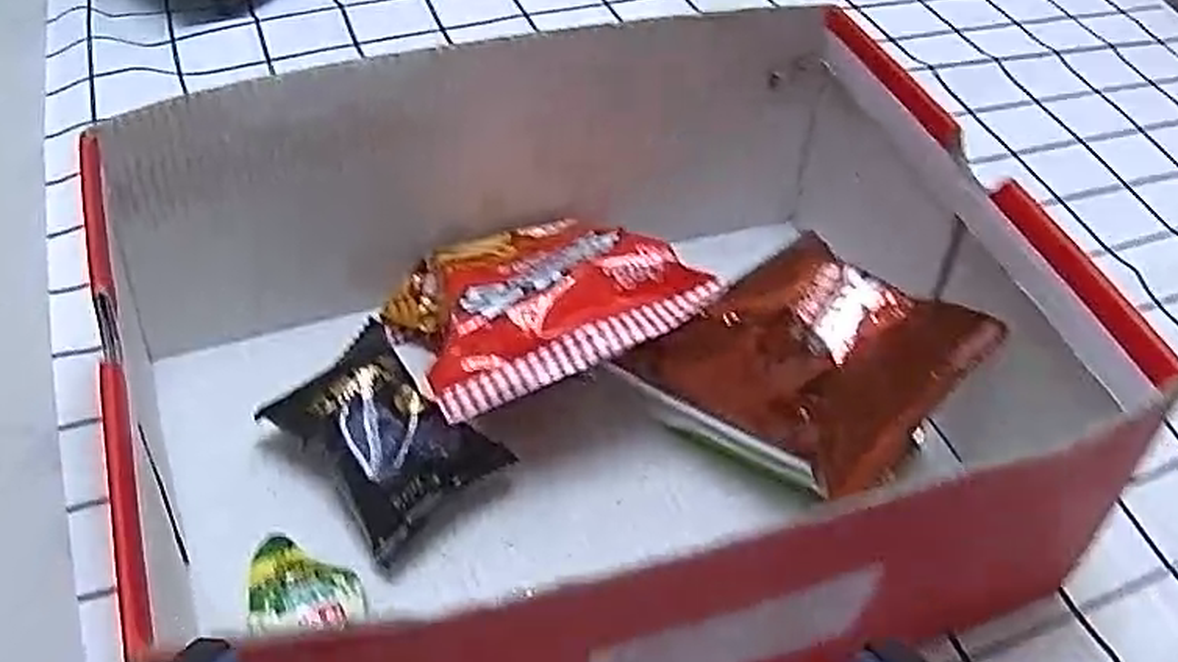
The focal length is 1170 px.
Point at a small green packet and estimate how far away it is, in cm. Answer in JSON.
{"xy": [294, 587], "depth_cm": 34.5}
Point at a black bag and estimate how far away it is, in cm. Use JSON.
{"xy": [391, 439], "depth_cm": 36.8}
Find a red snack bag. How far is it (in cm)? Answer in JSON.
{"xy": [561, 313], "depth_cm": 37.5}
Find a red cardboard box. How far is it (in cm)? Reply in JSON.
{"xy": [874, 587], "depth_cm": 29.6}
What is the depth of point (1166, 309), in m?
0.47
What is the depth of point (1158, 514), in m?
0.39
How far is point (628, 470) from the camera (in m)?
0.40
